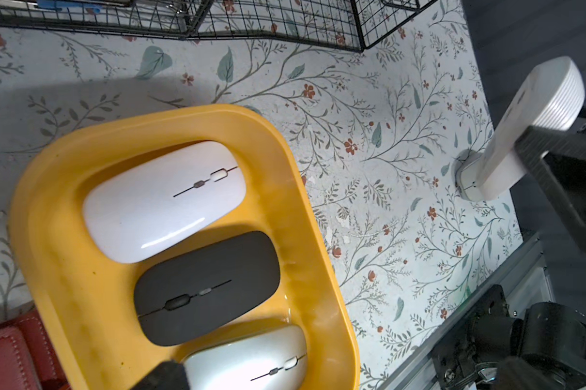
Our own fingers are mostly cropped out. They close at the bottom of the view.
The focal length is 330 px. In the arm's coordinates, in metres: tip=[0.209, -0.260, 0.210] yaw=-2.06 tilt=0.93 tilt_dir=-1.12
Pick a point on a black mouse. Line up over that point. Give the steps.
Black mouse: at (202, 288)
Spot straight below the gripper: (184, 318)
Offset right in the image ≈ 0.009 m
Offset up in the image ≈ 0.019 m
Image right, in the arm's axes = (cos(yaw), sin(yaw)) = (cos(-2.06), sin(-2.06)) = (-0.470, -0.883)
Image up, in the arm's axes = (-sin(yaw), cos(yaw)) = (0.883, -0.470)
Move = offset right · image right + offset up · image up = 0.009 · (-0.470, -0.883) + 0.019 · (0.883, -0.470) = (0.013, -0.017) m
Goal = tip + move = (0.209, -0.260) + (0.013, -0.017) = (0.222, -0.277) m
Length of the move = √(0.013² + (-0.017)²) = 0.021 m
Lined up before the move (within 0.02 m)? 0.021 ≥ 0.02, so no
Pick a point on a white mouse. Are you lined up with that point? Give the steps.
White mouse: at (160, 201)
Spot straight below the gripper: (184, 318)
Offset right in the image ≈ -0.023 m
Offset up in the image ≈ 0.074 m
Image right, in the arm's axes = (cos(yaw), sin(yaw)) = (cos(-2.06), sin(-2.06)) = (-0.470, -0.883)
Image up, in the arm's axes = (-sin(yaw), cos(yaw)) = (0.883, -0.470)
Move = offset right · image right + offset up · image up = -0.023 · (-0.470, -0.883) + 0.074 · (0.883, -0.470) = (0.076, -0.014) m
Goal = tip + move = (0.209, -0.260) + (0.076, -0.014) = (0.285, -0.274) m
Length of the move = √(0.076² + (-0.014)²) = 0.077 m
Lined up (within 0.02 m)? 0.077 ≥ 0.02, so no
